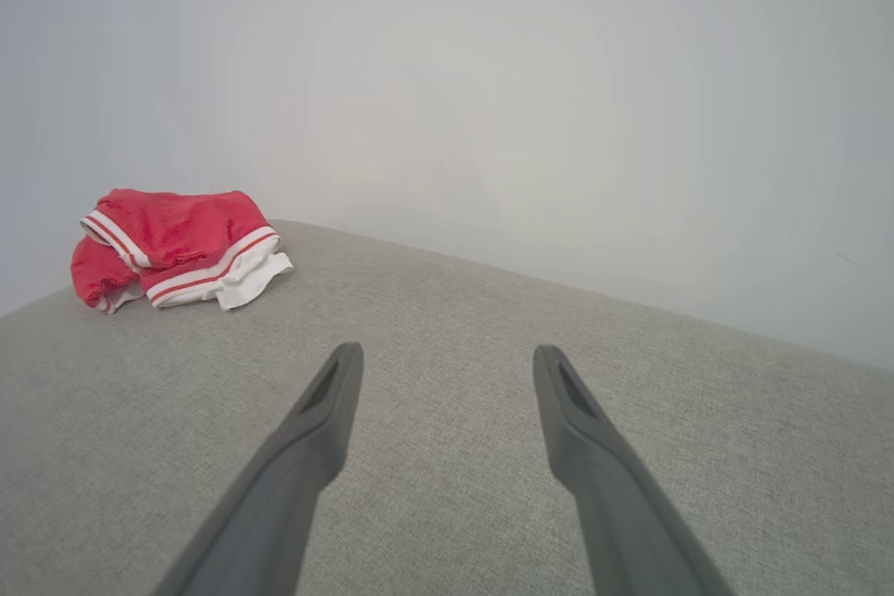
Q: Give an estimate of the overall length of the garment at (192, 243). Measure in metres. No need to be exact.
A: 0.18
Q: How far is the fabric at (79, 424) from where the picture was taken, in metres? No need to be exact.
A: 0.28
